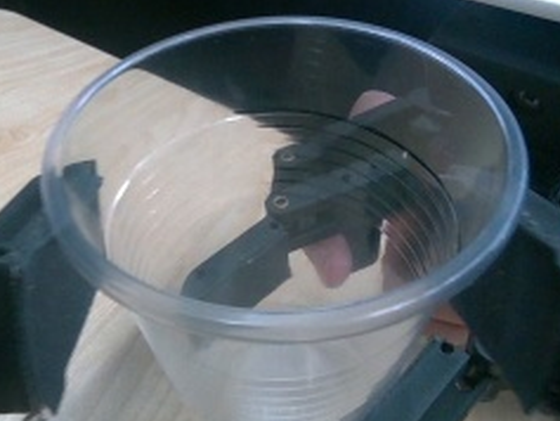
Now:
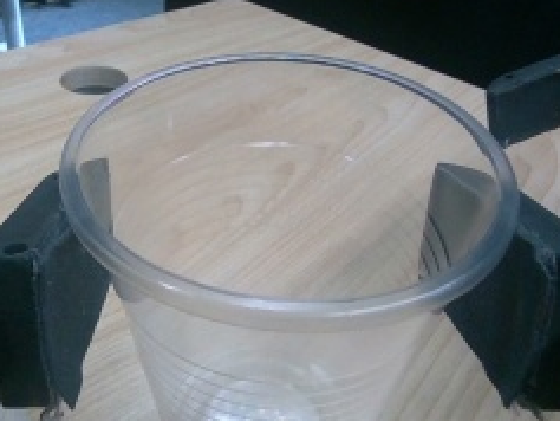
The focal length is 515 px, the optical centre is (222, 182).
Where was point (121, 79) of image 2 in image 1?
out of view
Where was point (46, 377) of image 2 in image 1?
on the gripper
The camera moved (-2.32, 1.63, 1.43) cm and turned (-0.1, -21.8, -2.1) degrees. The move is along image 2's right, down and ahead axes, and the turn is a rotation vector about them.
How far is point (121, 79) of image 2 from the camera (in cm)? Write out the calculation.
In image 1: out of view, so can't triangulate
Depth by eye ≈ 40.3 cm
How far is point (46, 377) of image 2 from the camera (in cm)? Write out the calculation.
In image 1: it moves with the camera, so can't triangulate
Depth by eye ≈ 7.5 cm
